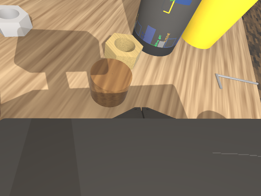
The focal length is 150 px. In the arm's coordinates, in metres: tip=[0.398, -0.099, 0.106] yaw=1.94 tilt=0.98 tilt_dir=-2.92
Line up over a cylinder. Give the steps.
Cylinder: pixel (109, 82)
Going straight down, the gripper lands at: (135, 123)
Gap right in the image ≈ -0.030 m
Gap up in the image ≈ 0.023 m
Image right, in the arm's axes = (cos(yaw), sin(yaw)) = (cos(1.94), sin(1.94)) = (-0.361, 0.933)
Image up, in the arm's axes = (-sin(yaw), cos(yaw)) = (-0.933, -0.361)
Move = gap right × image right + gap up × image up = -0.030 × (-0.361, 0.933) + 0.023 × (-0.933, -0.361) = (-0.011, -0.036) m
Target = tip + move = (0.398, -0.099) + (-0.011, -0.036) = (0.387, -0.135) m
Distance to move = √((-0.011)² + (-0.036)²) = 0.038 m
Lined up already (within 0.02 m)? 0.038 ≥ 0.02, so no
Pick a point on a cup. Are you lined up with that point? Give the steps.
Cup: pixel (214, 21)
Going straight down, the gripper lands at: (135, 123)
Gap right in the image ≈ 0.098 m
Gap up in the image ≈ 0.134 m
Image right, in the arm's axes = (cos(yaw), sin(yaw)) = (cos(1.94), sin(1.94)) = (-0.361, 0.933)
Image up, in the arm's axes = (-sin(yaw), cos(yaw)) = (-0.933, -0.361)
Move = gap right × image right + gap up × image up = 0.098 × (-0.361, 0.933) + 0.134 × (-0.933, -0.361) = (-0.160, 0.043) m
Target = tip + move = (0.398, -0.099) + (-0.160, 0.043) = (0.238, -0.056) m
Distance to move = √((-0.160)² + 0.043²) = 0.166 m
Lined up (within 0.02 m)? 0.166 ≥ 0.02, so no
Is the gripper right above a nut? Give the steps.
Nut: pixel (124, 46)
Going straight down, the gripper lands at: (135, 123)
Gap right in the image ≈ -0.014 m
Gap up in the image ≈ 0.100 m
Image right, in the arm's axes = (cos(yaw), sin(yaw)) = (cos(1.94), sin(1.94)) = (-0.361, 0.933)
Image up, in the arm's axes = (-sin(yaw), cos(yaw)) = (-0.933, -0.361)
Move = gap right × image right + gap up × image up = -0.014 × (-0.361, 0.933) + 0.100 × (-0.933, -0.361) = (-0.088, -0.049) m
Target = tip + move = (0.398, -0.099) + (-0.088, -0.049) = (0.310, -0.148) m
Distance to move = √((-0.088)² + (-0.049)²) = 0.101 m
Lined up (within 0.02 m)? 0.101 ≥ 0.02, so no
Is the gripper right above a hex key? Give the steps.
Hex key: pixel (232, 78)
Going straight down, the gripper lands at: (135, 123)
Gap right in the image ≈ 0.142 m
Gap up in the image ≈ 0.080 m
Image right, in the arm's axes = (cos(yaw), sin(yaw)) = (cos(1.94), sin(1.94)) = (-0.361, 0.933)
Image up, in the arm's axes = (-sin(yaw), cos(yaw)) = (-0.933, -0.361)
Move = gap right × image right + gap up × image up = 0.142 × (-0.361, 0.933) + 0.080 × (-0.933, -0.361) = (-0.126, 0.104) m
Target = tip + move = (0.398, -0.099) + (-0.126, 0.104) = (0.272, 0.005) m
Distance to move = √((-0.126)² + 0.104²) = 0.163 m
Lined up (within 0.02 m)? 0.163 ≥ 0.02, so no
